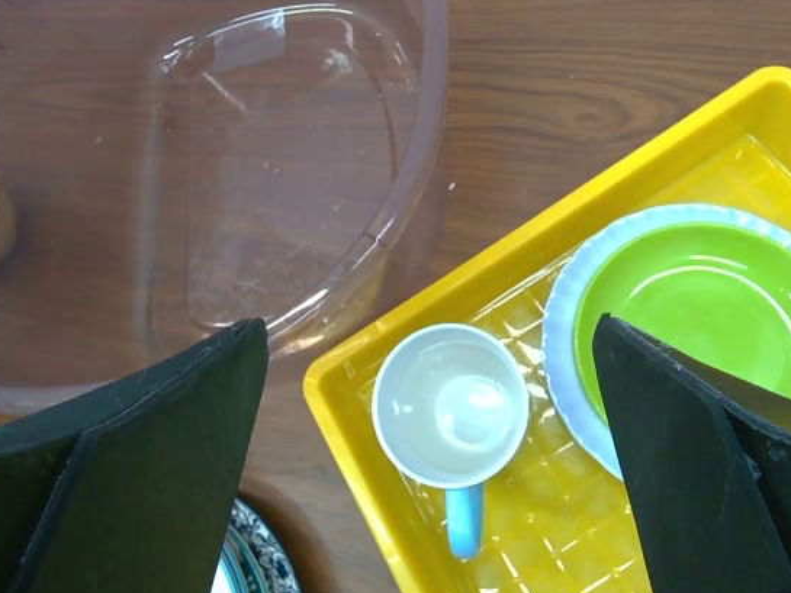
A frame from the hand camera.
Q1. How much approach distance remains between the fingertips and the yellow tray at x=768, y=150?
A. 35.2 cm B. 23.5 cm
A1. B

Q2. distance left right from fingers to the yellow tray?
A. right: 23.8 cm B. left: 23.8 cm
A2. A

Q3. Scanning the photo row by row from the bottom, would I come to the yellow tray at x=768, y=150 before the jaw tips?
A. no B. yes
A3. A

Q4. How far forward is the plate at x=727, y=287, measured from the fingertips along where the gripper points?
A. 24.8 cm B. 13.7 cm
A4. B

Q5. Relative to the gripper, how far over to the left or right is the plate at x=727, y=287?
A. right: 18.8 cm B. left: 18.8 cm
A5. A

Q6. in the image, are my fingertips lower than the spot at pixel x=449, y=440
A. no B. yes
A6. A

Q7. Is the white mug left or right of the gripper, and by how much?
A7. right: 1.1 cm

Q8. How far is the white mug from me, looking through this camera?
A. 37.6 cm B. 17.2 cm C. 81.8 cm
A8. A

